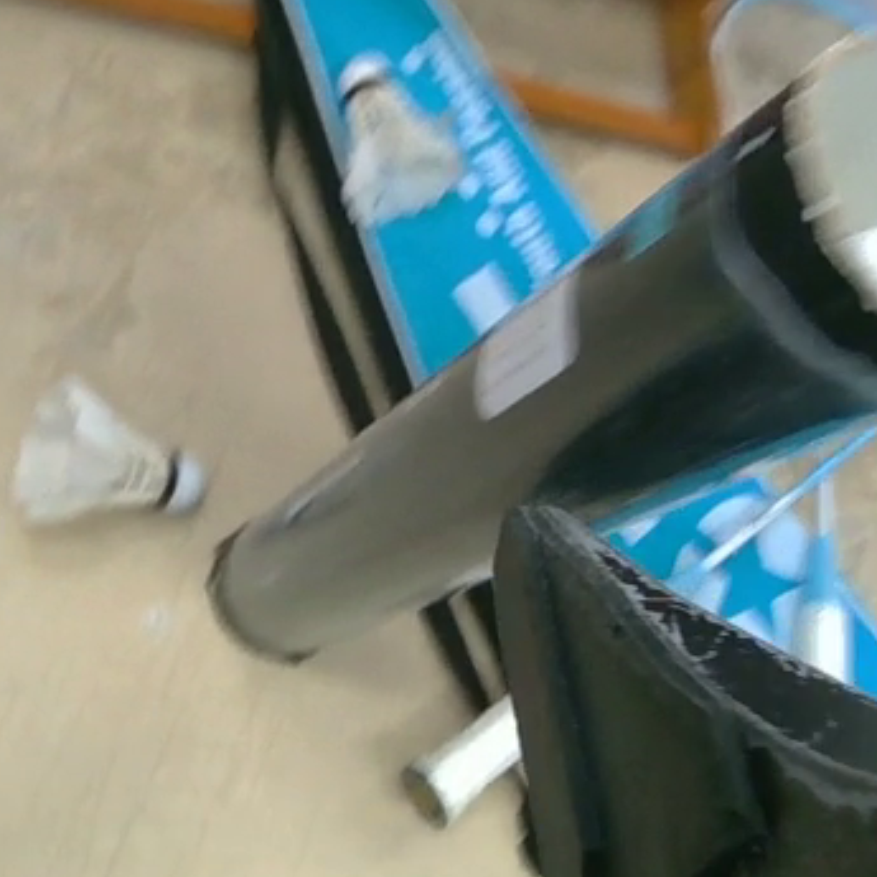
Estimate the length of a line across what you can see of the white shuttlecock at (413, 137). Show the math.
Actual size ~ 5.2 cm
Edges: (351, 140), (450, 136)
Apparent size = sqrt((450 - 351)**2 + (140 - 136)**2) = 99 px
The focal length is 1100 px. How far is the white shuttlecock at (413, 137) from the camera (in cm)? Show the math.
Distance = focal length * actual size / apparent size = 1100 * 5.2 / 99 = 57.8 cm
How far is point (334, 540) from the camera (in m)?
0.391
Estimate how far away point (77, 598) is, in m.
0.496
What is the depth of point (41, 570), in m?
0.496
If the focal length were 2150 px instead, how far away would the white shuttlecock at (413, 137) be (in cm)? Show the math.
Distance = focal length * actual size / apparent size = 2150 * 5.2 / 99 = 112.9 cm
